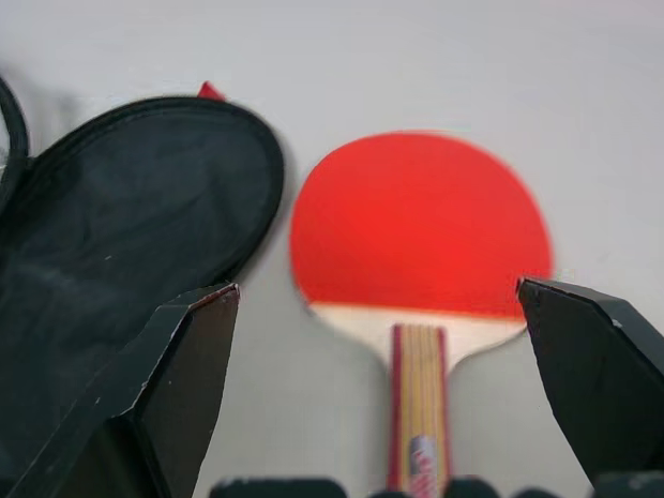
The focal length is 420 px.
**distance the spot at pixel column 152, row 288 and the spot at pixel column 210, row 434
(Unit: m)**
About 0.164 metres, straight-line.

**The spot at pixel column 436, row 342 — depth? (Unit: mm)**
The camera is 200 millimetres from the spot at pixel column 436, row 342.

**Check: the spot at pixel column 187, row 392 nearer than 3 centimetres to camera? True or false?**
False

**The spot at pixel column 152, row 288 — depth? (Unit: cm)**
Approximately 22.6 centimetres.

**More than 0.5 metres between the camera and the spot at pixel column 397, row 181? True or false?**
False

